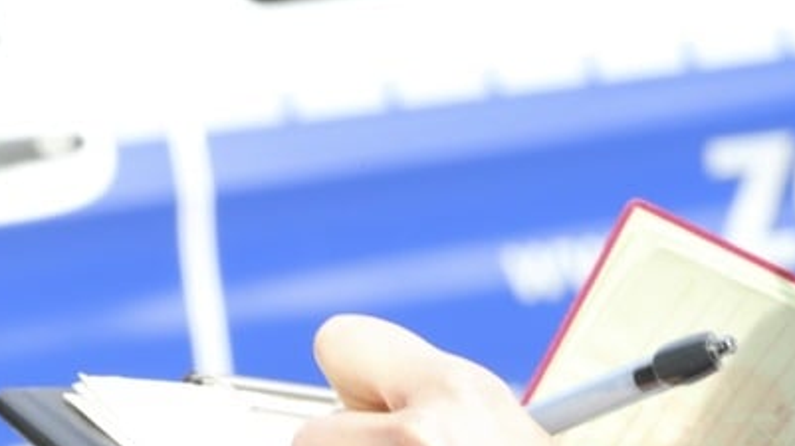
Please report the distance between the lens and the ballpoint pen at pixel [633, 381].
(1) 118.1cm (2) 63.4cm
1
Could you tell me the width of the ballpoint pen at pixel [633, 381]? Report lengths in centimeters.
1.1cm.
